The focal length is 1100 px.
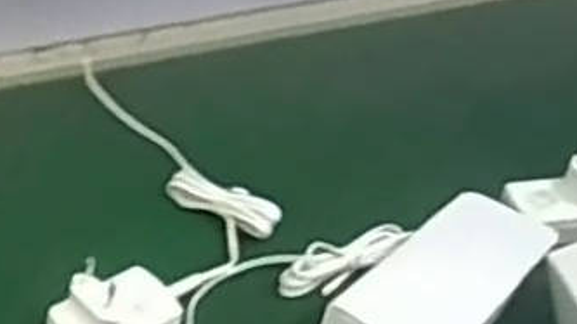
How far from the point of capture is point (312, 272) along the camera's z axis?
61.0 cm

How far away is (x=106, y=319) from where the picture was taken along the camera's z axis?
20.69 inches

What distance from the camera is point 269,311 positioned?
0.598 meters

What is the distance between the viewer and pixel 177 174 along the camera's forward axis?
26.16 inches

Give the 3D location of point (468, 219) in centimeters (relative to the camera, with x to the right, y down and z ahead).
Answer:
(10.1, 3.2, 61.5)

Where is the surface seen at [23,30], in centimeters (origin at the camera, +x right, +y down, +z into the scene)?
(-20.6, -10.2, 86.4)

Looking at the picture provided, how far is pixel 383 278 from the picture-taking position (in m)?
0.564

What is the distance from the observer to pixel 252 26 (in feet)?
2.734

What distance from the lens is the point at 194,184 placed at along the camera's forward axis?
2.162ft

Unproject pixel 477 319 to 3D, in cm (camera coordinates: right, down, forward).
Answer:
(9.6, 8.0, 55.4)

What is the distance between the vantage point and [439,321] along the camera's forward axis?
54.9cm

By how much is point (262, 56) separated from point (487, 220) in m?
0.276

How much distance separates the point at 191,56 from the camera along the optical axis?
0.807 meters
